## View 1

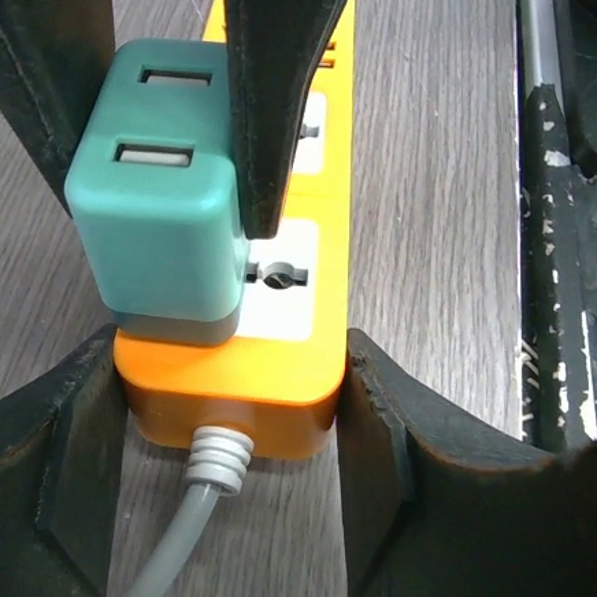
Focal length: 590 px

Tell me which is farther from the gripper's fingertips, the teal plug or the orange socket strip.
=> the teal plug
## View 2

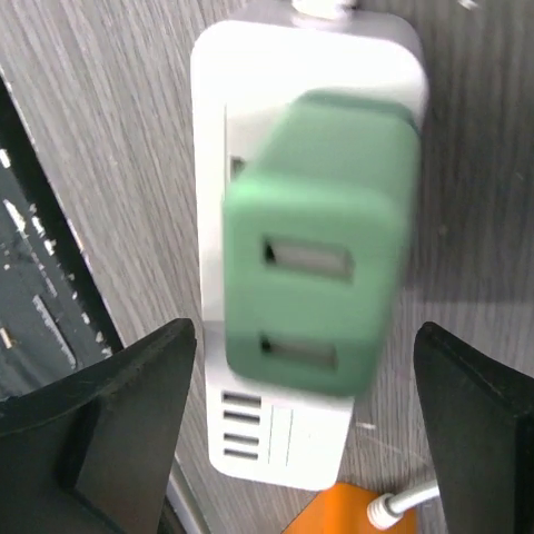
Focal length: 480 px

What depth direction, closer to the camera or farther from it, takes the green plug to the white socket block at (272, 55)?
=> farther
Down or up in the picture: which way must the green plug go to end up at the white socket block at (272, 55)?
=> up
